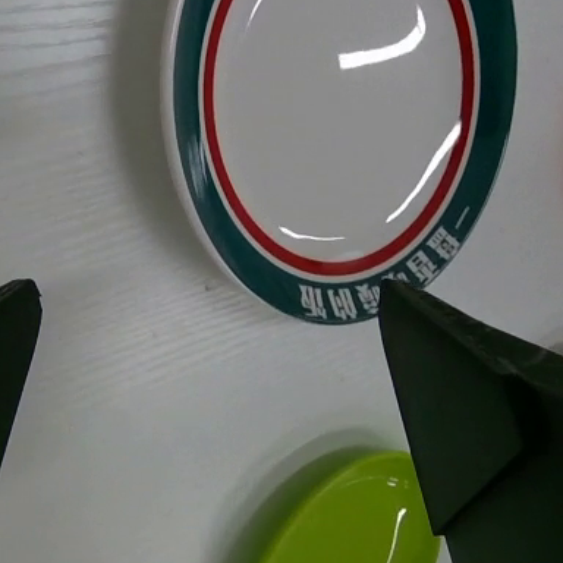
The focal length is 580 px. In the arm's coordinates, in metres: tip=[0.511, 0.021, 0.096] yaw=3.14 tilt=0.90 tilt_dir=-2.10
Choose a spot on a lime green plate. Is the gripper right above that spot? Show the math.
Lime green plate: at (364, 521)
Going straight down, the gripper lands at: (107, 250)
Offset right in the picture ~ 0.144 m
Offset up in the picture ~ -0.169 m
Picture right, in the arm's axes = (cos(yaw), sin(yaw)) = (cos(3.14), sin(3.14)) = (-1.000, 0.002)
Picture up, in the arm's axes = (-sin(yaw), cos(yaw)) = (-0.002, -1.000)
Move = offset right * picture right + offset up * picture up = 0.144 * (-1.000, 0.002) + (-0.169) * (-0.002, -1.000) = (-0.144, 0.169) m
Target = tip + move = (0.511, 0.021) + (-0.144, 0.169) = (0.367, 0.190) m
Distance to move = sqrt((-0.144)**2 + 0.169**2) = 0.222 m
Lined up (within 0.02 m)? 0.222 >= 0.02, so no
